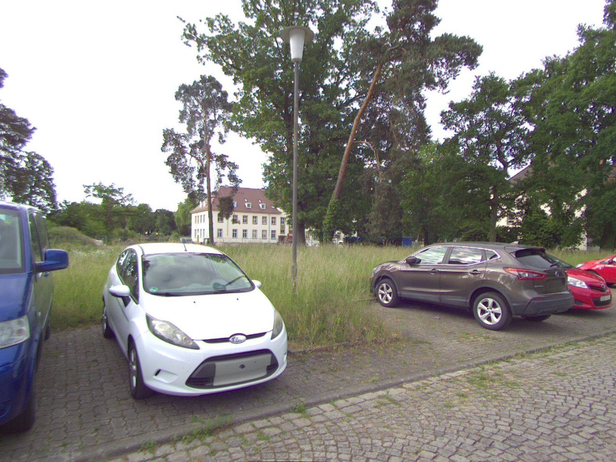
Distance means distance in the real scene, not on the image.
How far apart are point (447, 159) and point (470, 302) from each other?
33.9 m

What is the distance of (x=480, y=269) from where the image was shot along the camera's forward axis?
24.1ft

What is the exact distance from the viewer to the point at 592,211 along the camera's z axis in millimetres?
38073

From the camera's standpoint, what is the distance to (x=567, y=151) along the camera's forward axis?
43.3 meters

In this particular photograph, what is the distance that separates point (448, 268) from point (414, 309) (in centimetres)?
138

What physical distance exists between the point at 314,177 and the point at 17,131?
1181 inches

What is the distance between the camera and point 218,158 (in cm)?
4721

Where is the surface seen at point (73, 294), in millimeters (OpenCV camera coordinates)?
(-4421, 1152, 6909)

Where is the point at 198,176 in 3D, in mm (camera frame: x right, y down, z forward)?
(-14319, -6836, 48672)

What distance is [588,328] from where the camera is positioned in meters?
7.29

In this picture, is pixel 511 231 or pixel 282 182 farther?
pixel 511 231

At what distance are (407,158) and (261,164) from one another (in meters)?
14.6

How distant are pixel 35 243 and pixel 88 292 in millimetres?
3970

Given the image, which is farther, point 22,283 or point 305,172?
point 305,172

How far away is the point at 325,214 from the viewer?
32.7 metres

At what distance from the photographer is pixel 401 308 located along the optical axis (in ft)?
29.3

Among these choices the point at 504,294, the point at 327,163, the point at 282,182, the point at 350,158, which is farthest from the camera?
the point at 350,158

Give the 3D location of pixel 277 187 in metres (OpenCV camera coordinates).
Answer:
(-2.94, -3.96, 35.58)

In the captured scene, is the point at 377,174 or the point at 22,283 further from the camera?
the point at 377,174

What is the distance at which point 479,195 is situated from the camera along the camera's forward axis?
141 ft

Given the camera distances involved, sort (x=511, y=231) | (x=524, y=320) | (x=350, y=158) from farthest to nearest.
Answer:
(x=511, y=231) → (x=350, y=158) → (x=524, y=320)

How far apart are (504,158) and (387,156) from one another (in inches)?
639

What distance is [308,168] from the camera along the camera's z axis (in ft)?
106
